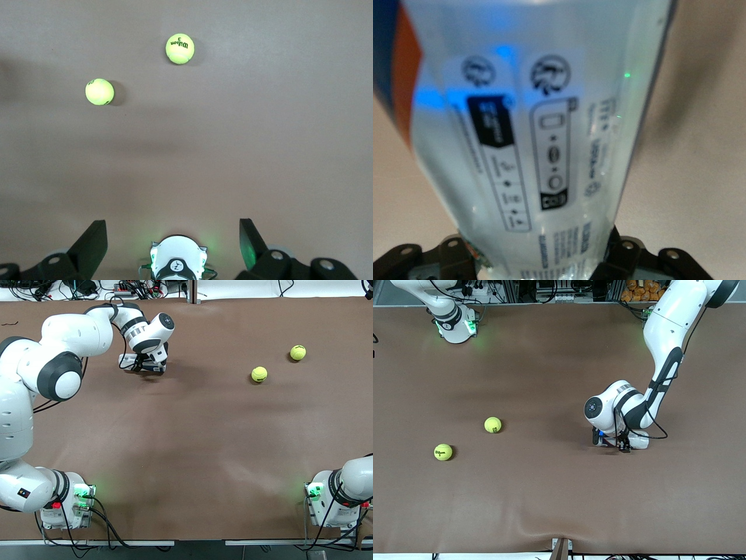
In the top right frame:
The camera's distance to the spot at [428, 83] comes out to 1.8 in.
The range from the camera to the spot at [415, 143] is 2.3 in.
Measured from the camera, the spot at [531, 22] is 1.5 in away.
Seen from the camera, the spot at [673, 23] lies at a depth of 3.6 in.
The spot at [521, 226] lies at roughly 2.5 in from the camera.
